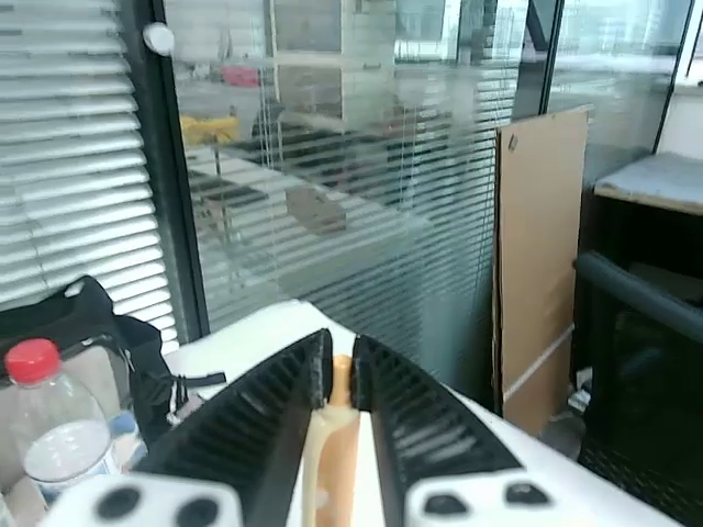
Question: Camera-to-spot at (462, 449) range?
Answer: 92 mm

Question: Depth of the spot at (642, 427) from the viewer?
Answer: 660 mm

Question: Give me the range from the camera to the spot at (301, 238).
Answer: 881 mm

Question: Please tell me whether the spot at (679, 56) or the spot at (421, 294) is farther from the camera.
Answer: the spot at (679, 56)

Question: Depth to the spot at (116, 269), please.
Answer: 674 mm

Question: How far does the spot at (503, 380) lie from the point of view of this shot?
Answer: 1325 mm

